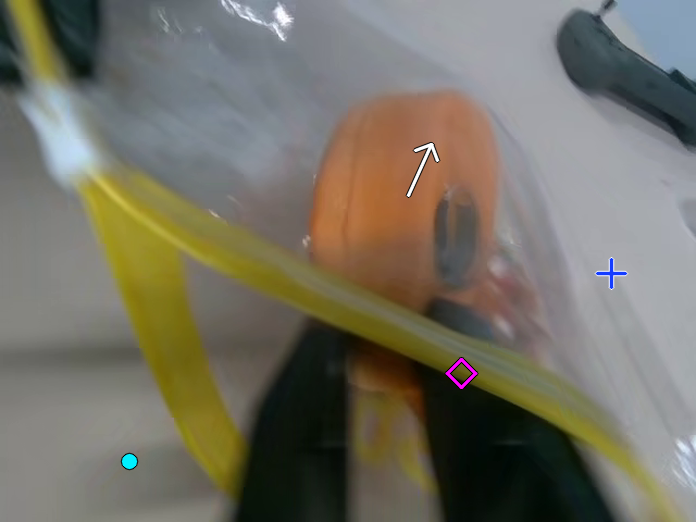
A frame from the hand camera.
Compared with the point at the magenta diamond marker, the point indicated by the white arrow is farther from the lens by 25 millimetres.
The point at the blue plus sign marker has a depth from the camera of 251 millimetres.
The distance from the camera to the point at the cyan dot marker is 98 millimetres.
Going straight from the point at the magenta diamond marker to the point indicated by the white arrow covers 49 millimetres.
